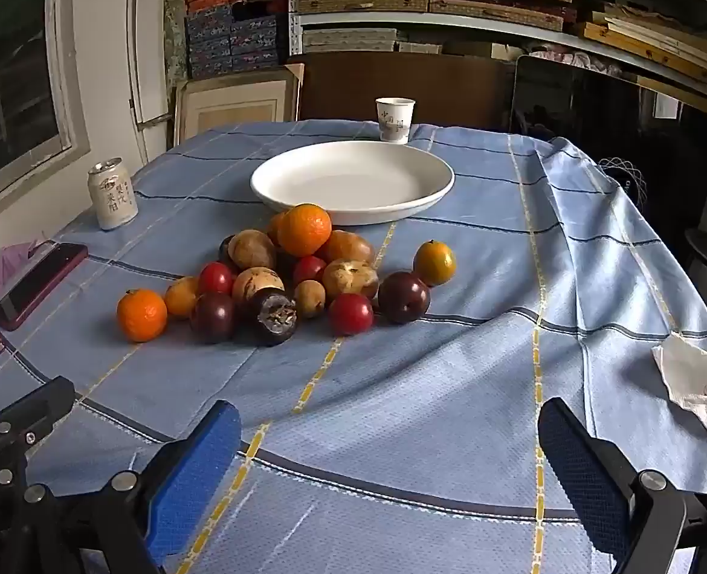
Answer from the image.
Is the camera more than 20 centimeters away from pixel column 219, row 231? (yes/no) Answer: yes
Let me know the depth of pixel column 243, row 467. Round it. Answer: 18 centimeters
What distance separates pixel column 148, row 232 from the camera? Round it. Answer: 43 centimeters
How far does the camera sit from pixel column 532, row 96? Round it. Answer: 114 centimeters
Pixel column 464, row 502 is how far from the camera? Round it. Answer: 17 centimeters
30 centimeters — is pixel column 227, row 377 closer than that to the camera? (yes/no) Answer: yes
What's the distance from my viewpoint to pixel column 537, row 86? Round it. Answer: 111 centimeters
